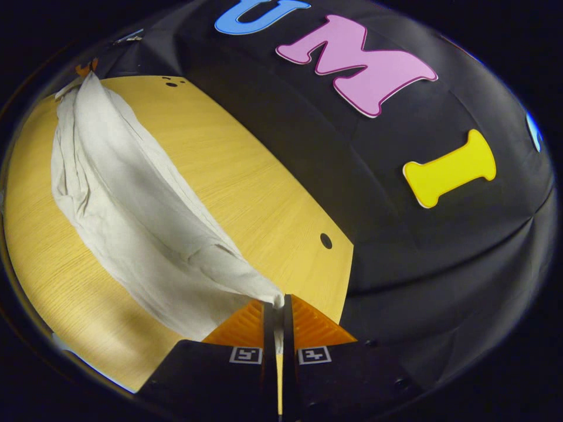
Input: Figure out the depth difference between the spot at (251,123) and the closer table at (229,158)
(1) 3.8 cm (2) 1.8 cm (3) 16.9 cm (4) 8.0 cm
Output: (4) 8.0 cm
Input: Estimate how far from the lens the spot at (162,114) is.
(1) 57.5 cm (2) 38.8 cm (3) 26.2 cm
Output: (2) 38.8 cm
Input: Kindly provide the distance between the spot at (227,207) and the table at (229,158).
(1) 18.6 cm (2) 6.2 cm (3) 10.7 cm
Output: (1) 18.6 cm
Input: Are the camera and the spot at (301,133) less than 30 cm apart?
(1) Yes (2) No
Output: (2) No
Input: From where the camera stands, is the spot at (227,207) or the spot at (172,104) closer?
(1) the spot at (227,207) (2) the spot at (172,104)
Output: (1) the spot at (227,207)
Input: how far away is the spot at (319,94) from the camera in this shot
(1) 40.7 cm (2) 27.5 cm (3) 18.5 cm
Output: (1) 40.7 cm
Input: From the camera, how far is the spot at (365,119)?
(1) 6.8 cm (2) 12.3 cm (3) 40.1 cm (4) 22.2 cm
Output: (3) 40.1 cm
